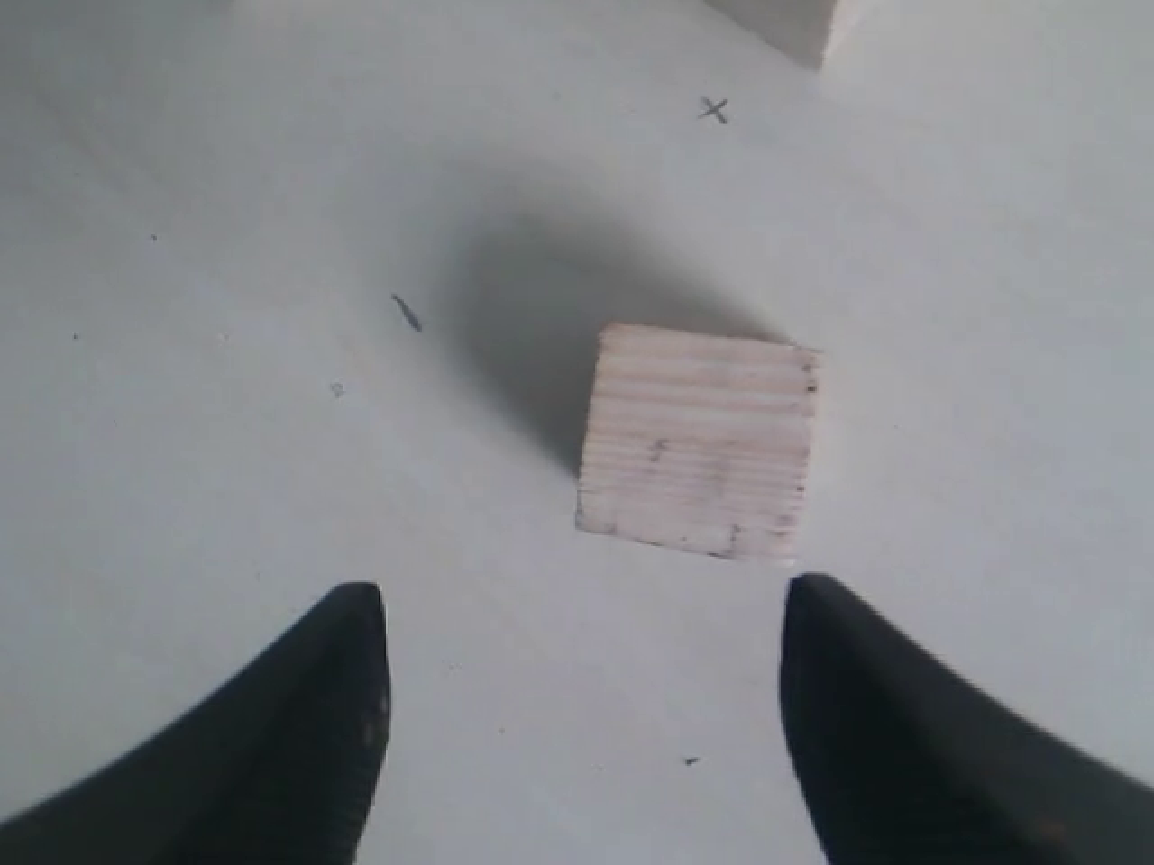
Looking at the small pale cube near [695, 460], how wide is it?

2.0 in

